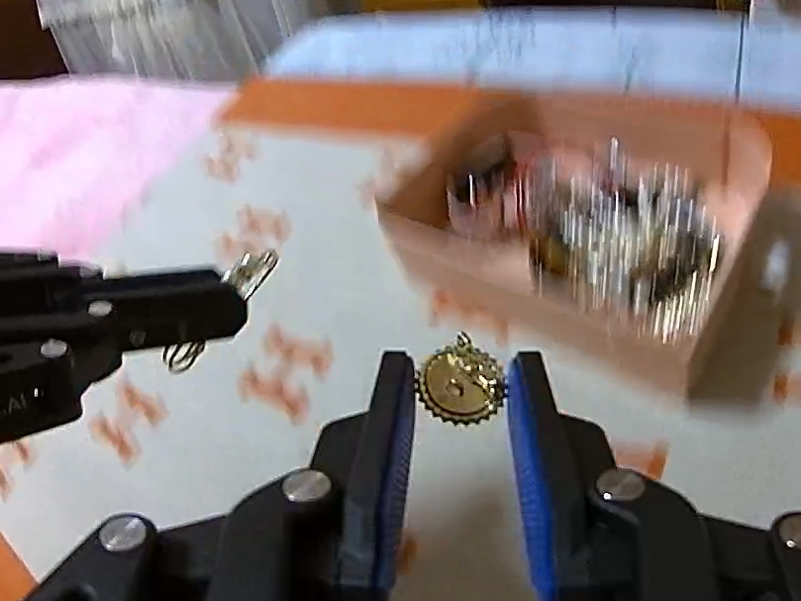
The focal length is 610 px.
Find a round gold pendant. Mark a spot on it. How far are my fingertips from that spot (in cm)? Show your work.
Where the fingertips would meet: at (464, 378), depth ~ 12.9 cm
Round gold pendant: at (459, 385), depth ~ 12.3 cm
Ahead = object depth - fingertip depth = 12.3 - 12.9 = -0.6 cm
Right of the fingertips ~ -0.1 cm
Down from the fingertips ~ 0.0 cm
Distance = sqrt(ahead**2 + right**2 + down**2) = sqrt((-0.6)**2 + (-0.1)**2 + 0.0**2) = 0.6 cm
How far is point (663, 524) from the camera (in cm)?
7.0
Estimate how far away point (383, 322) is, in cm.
31.8
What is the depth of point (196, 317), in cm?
16.8
